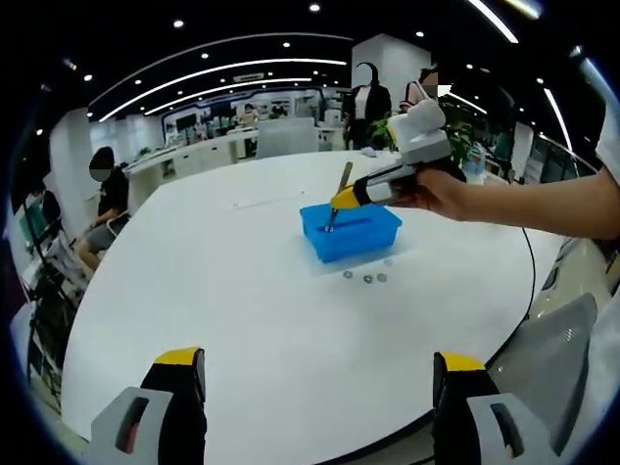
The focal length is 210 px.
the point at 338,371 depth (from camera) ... 19.9 centimetres
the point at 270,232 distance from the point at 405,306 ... 30.4 centimetres
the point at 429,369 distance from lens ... 18.1 centimetres
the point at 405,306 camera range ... 26.8 centimetres
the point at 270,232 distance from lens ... 44.2 centimetres
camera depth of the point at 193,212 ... 55.3 centimetres
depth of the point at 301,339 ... 23.8 centimetres
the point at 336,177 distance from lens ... 71.5 centimetres
